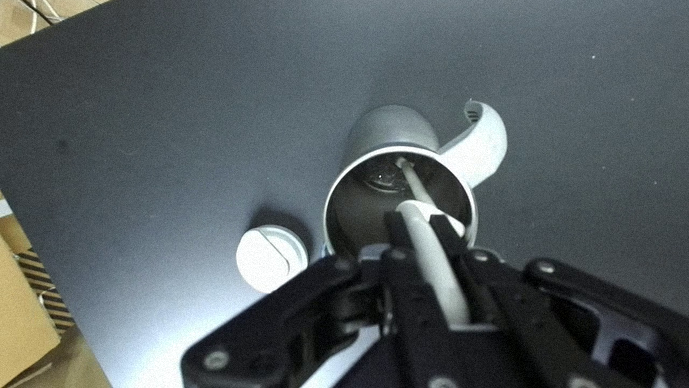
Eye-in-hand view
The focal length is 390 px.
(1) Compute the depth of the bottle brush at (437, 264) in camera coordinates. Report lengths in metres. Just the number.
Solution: 0.130
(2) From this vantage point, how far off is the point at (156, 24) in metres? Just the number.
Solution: 0.421
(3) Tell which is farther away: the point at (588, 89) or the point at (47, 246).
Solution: point at (47, 246)
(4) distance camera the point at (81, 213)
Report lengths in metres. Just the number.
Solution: 0.498
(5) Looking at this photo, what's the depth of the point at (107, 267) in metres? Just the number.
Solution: 0.519
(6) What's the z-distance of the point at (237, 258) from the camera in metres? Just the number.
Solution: 0.480
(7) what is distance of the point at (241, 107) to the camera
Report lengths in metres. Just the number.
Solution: 0.438
